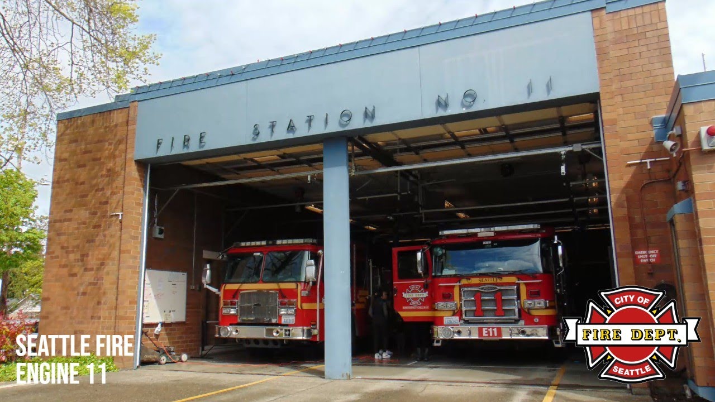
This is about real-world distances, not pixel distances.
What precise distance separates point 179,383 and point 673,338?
309 inches

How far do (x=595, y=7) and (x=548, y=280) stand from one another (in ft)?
16.7

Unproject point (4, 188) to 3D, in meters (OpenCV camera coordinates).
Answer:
(-10.46, -0.36, 16.34)

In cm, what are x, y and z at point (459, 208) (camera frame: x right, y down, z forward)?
(278, 21, 1508)

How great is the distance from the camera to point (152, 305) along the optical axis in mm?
13023

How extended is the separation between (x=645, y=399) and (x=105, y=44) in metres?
11.2

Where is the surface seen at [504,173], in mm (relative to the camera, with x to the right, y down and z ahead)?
(3783, -699, 14242)

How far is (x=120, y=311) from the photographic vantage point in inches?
472

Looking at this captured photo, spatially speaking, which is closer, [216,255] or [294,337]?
[294,337]

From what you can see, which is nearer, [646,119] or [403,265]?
[646,119]

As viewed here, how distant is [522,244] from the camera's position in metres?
11.3

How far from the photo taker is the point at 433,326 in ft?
37.5

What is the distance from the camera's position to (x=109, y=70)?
1117 cm

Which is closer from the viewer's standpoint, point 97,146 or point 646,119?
point 646,119

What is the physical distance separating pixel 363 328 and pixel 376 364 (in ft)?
6.73

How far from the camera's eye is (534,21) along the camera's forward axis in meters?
9.34

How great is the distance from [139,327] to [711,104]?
37.1 feet

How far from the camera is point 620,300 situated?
7.34m

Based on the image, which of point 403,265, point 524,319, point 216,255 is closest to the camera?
point 524,319

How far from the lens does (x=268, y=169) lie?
14609 mm

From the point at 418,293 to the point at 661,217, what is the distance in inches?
224

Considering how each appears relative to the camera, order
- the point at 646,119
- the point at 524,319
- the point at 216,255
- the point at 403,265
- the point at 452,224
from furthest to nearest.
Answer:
1. the point at 452,224
2. the point at 216,255
3. the point at 403,265
4. the point at 524,319
5. the point at 646,119

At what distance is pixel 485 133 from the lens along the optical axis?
11.8 meters
